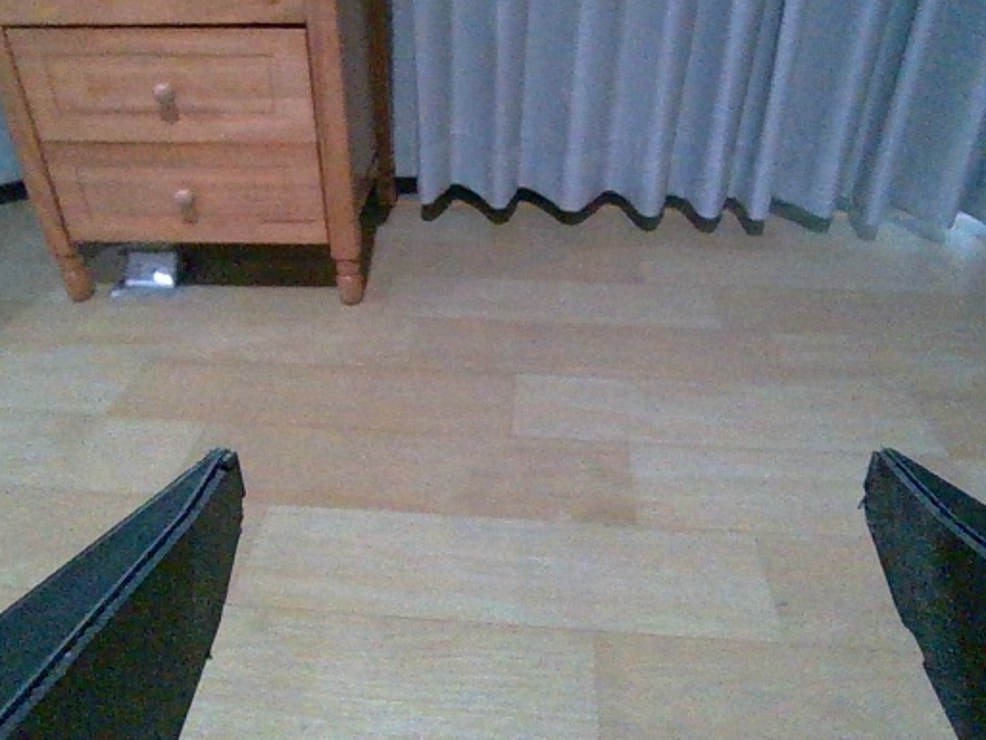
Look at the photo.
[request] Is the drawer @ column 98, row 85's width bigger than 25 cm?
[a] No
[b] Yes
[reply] [a] No
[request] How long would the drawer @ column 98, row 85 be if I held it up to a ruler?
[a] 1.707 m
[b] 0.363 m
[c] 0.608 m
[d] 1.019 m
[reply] [b] 0.363 m
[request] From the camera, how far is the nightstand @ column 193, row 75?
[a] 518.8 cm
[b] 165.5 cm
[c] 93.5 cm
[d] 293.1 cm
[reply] [c] 93.5 cm
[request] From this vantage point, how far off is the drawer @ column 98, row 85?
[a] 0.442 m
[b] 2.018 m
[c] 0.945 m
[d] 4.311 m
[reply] [c] 0.945 m
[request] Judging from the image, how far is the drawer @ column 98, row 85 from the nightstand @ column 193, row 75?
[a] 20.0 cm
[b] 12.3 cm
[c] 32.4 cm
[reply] [b] 12.3 cm
